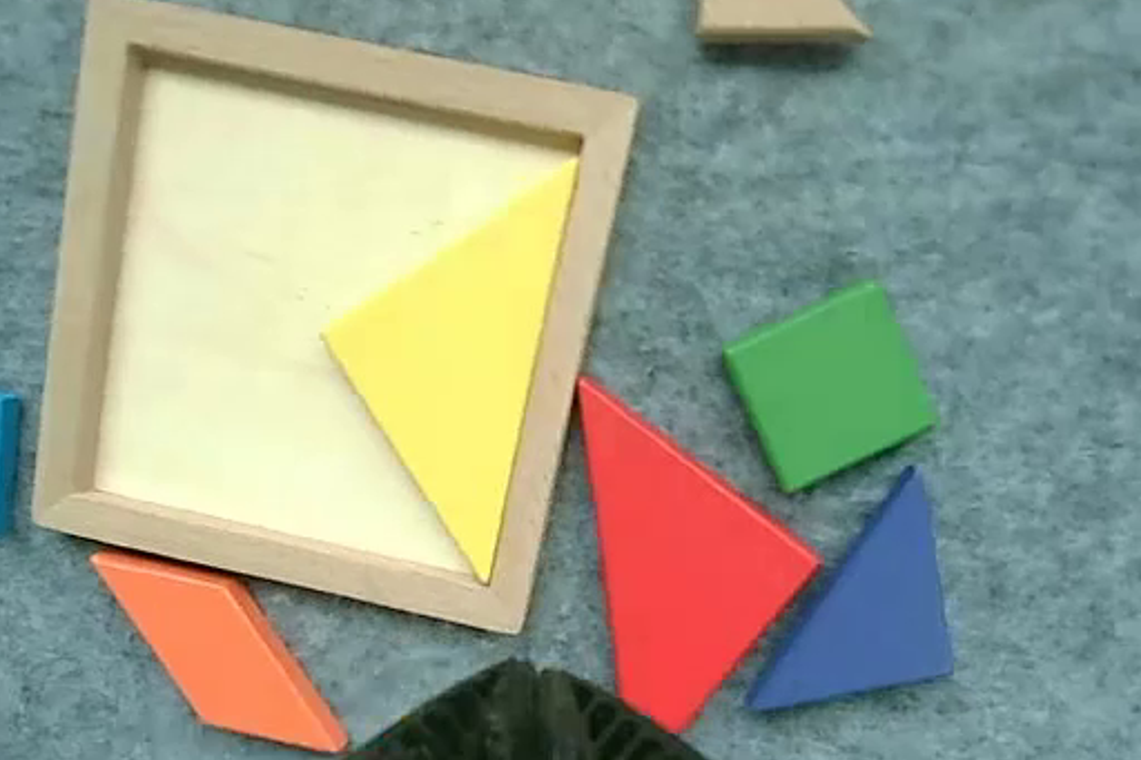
Question: To head to the green square at <825, 377>, should the red triangle at <700, 567> move down or up in the image?
[A] down
[B] up
Answer: [B] up

Question: Which vertical direction in the image is the yellow triangle at <437, 351> from the dark blue triangle at <870, 634>? Choose up or down.
[A] down
[B] up
Answer: [B] up

Question: Hey, can you tell me if the green square at <825, 377> is narrower than 8 cm?
[A] Yes
[B] No
Answer: [A] Yes

Question: From the camera's view, to reach the dark blue triangle at <870, 634>, which way must the yellow triangle at <437, 351> travel horizontally?
[A] right
[B] left
Answer: [A] right

Question: From the camera's view, to reach the yellow triangle at <437, 351>, which way must the red triangle at <700, 567> travel horizontally?
[A] right
[B] left
Answer: [B] left

Question: Keeping the camera still, which direction would the green square at <825, 377> have to move to be centred left-to-right in the image? Choose left or right.
[A] left
[B] right
Answer: [A] left

